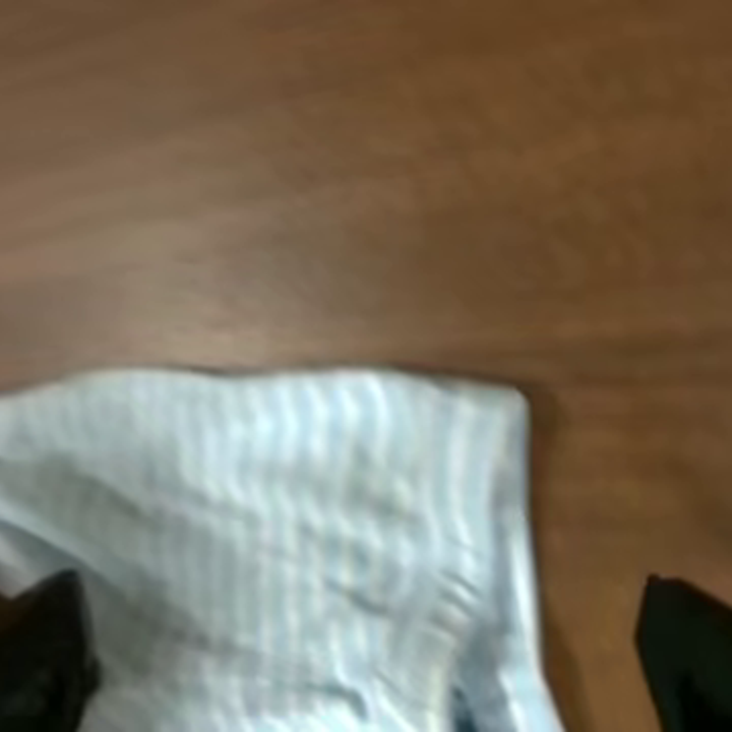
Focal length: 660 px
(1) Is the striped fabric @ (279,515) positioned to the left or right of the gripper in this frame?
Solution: Left
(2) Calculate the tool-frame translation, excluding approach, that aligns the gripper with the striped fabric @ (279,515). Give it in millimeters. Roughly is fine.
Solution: 33 mm left / 63 mm down
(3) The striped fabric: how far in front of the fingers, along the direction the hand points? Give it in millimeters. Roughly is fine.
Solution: 103 mm
